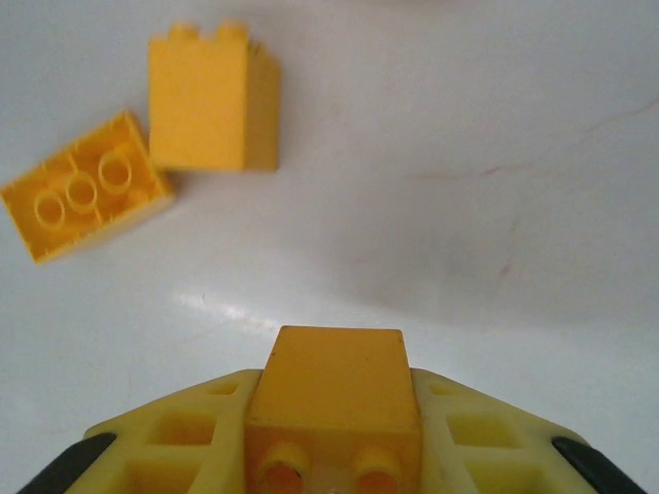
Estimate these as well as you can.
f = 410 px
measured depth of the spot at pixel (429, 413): 0.072 m
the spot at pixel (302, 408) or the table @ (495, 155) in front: the spot at pixel (302, 408)
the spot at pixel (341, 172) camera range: 0.146 m
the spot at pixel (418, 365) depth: 0.152 m
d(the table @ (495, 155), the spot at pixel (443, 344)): 0.069 m
